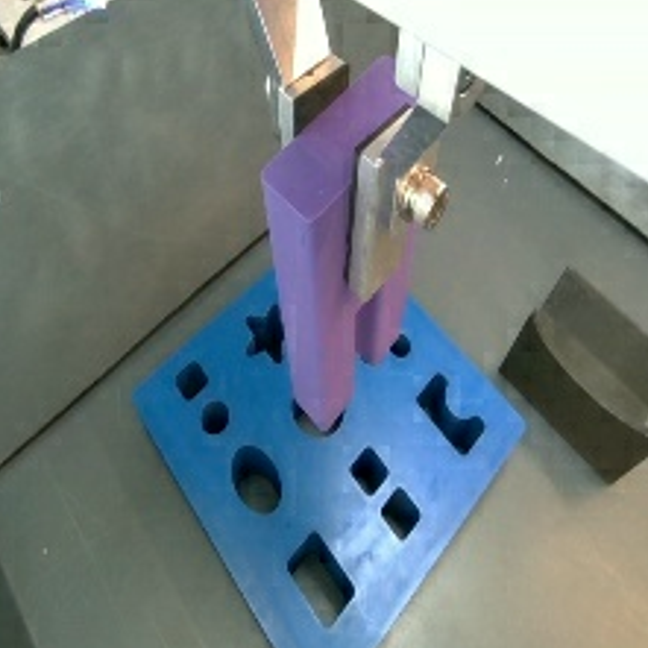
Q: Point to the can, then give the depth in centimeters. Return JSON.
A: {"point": null, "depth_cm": null}
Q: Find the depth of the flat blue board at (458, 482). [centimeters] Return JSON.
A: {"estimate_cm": 35.1}
